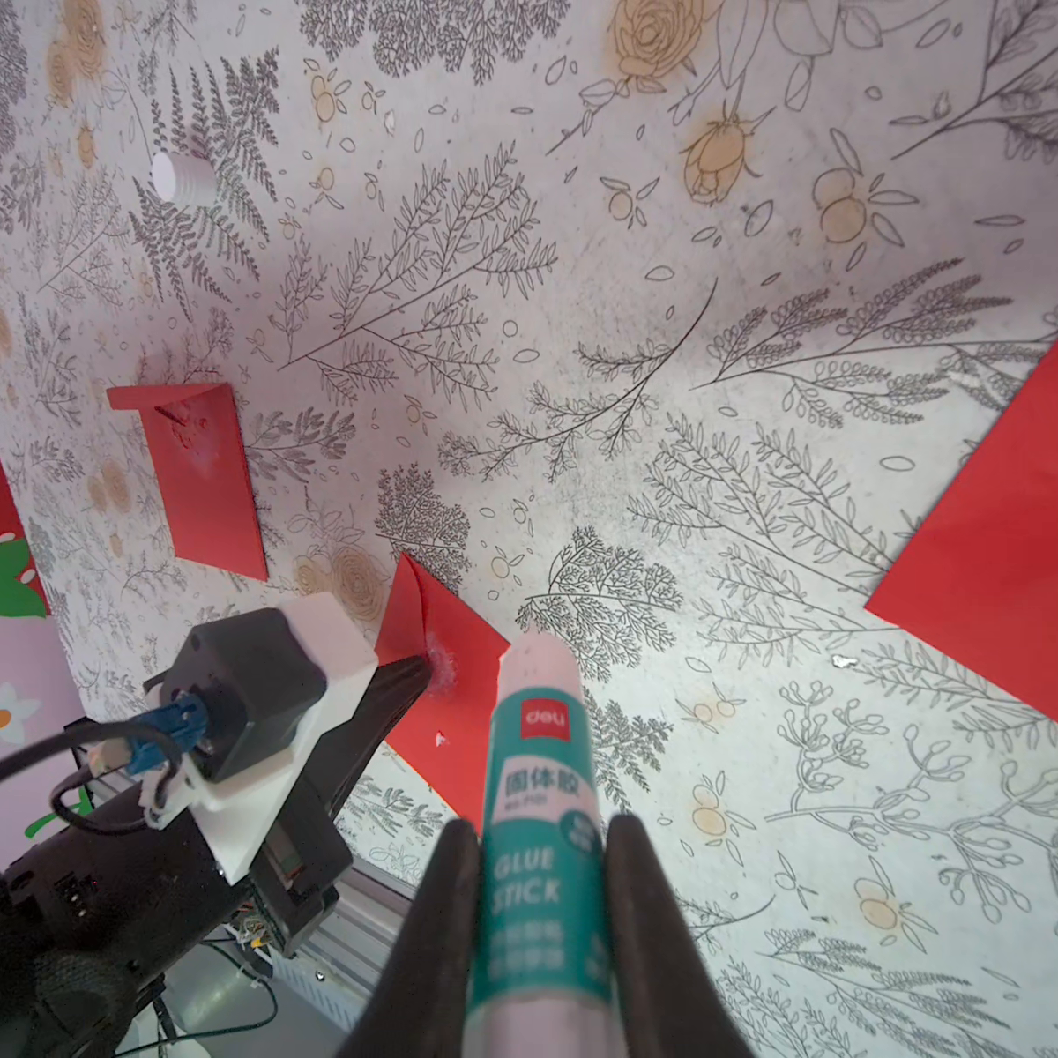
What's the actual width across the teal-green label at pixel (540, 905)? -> Around 0.6 inches across.
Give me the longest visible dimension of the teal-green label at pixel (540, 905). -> It's 1.7 inches long.
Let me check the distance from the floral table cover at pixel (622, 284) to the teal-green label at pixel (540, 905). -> Estimated: 6.6 inches.
